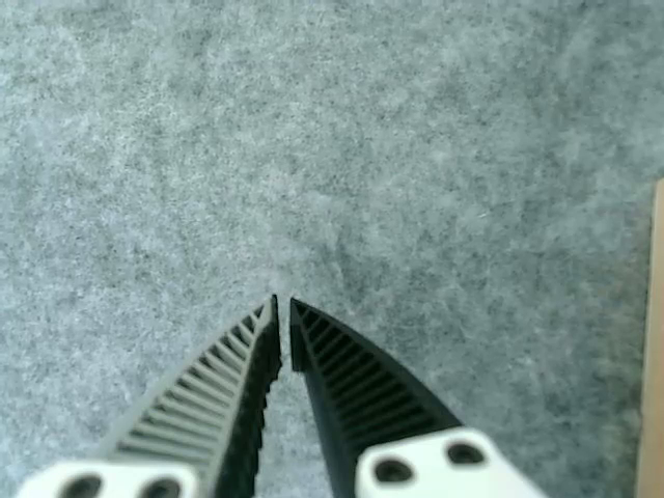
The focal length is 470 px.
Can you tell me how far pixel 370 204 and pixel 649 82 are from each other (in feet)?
0.31

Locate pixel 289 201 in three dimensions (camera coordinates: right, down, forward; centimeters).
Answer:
(-1.4, -1.8, 16.4)

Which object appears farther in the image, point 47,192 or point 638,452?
point 47,192

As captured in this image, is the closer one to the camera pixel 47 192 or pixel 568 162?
pixel 568 162

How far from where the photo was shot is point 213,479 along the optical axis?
0.240 feet

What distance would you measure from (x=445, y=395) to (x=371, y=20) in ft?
0.42

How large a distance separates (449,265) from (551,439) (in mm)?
60

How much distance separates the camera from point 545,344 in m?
0.14

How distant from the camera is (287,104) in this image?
0.17m

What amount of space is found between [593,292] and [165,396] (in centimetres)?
12.4

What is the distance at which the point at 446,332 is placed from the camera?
0.15 metres

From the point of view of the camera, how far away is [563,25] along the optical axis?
0.495ft

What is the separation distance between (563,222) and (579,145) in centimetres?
2.5

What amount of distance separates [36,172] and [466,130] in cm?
16.3

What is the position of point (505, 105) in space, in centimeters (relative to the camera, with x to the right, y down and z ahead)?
(5.7, -4.8, 15.2)

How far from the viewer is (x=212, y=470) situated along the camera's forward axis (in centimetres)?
7.5

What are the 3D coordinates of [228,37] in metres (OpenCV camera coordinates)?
(-0.038, -0.080, 0.175)

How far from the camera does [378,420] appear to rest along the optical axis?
8.4 cm

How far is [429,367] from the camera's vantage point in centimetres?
15.0

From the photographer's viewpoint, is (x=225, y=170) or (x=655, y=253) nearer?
(x=655, y=253)

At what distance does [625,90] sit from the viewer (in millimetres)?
146
